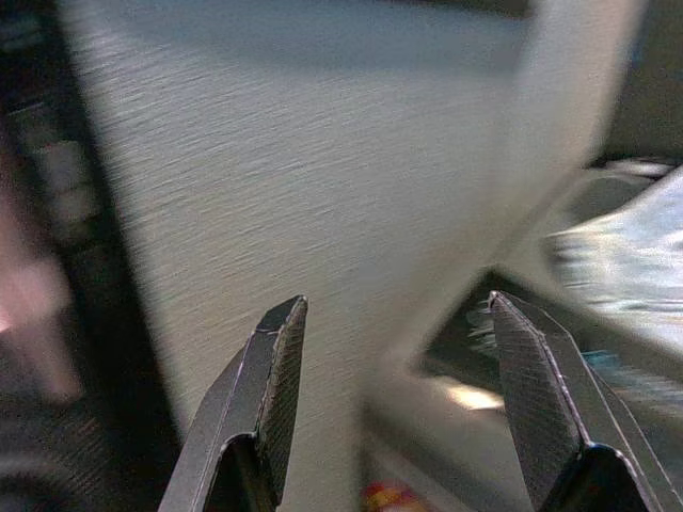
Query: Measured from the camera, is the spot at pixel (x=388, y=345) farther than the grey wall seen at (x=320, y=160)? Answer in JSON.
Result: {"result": false}
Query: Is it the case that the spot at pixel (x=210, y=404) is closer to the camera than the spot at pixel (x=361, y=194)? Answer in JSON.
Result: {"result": true}
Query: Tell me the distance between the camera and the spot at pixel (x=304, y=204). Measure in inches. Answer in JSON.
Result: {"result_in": 14.7}
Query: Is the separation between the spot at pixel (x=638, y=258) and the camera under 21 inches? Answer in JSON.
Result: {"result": true}
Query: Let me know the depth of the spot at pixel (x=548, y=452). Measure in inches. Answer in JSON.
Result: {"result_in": 3.0}
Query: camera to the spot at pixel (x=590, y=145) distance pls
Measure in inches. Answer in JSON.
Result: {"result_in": 19.0}
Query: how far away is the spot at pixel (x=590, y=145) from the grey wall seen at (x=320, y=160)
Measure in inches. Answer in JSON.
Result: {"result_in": 12.5}
